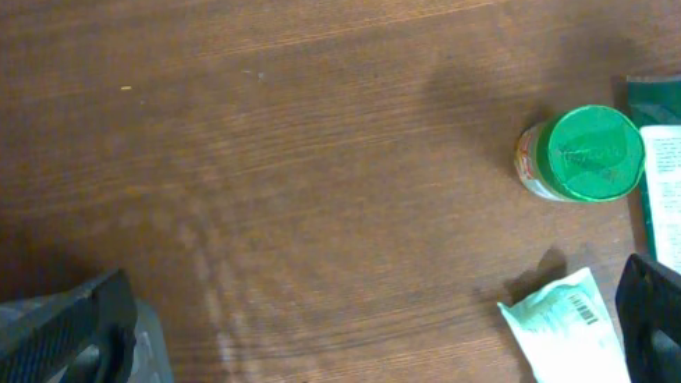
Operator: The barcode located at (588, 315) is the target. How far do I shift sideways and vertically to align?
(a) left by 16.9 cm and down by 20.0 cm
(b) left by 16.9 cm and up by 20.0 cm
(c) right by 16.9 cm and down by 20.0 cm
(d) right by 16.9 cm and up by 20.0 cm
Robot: (c)
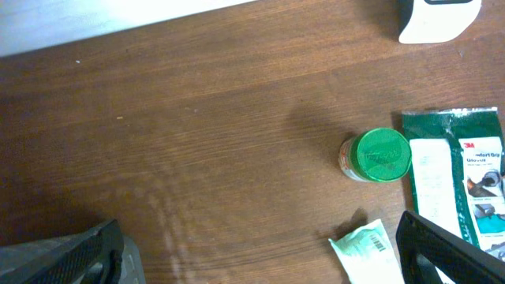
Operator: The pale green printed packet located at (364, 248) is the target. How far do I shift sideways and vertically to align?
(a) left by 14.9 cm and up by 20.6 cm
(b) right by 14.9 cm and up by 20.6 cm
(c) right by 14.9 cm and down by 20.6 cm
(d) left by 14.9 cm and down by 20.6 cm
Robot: (c)
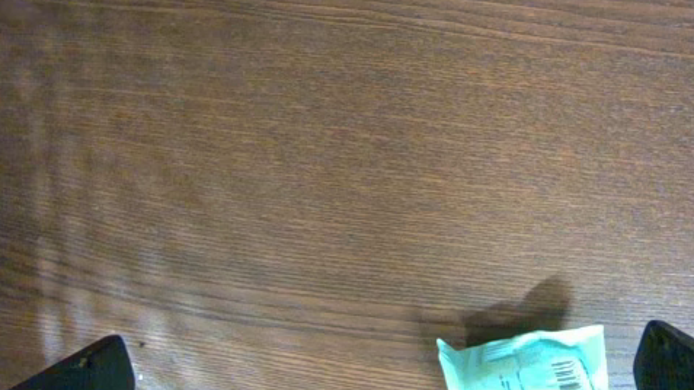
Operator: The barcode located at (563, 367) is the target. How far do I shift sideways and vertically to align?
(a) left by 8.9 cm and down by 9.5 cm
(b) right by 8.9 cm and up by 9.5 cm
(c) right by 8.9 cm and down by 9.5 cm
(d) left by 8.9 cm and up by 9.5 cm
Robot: (c)
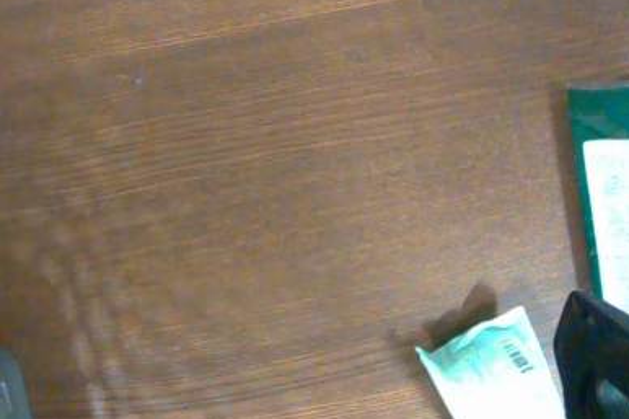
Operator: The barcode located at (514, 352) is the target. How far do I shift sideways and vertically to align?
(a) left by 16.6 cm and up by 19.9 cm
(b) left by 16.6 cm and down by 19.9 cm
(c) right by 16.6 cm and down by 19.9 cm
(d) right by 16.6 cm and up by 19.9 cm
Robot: (c)
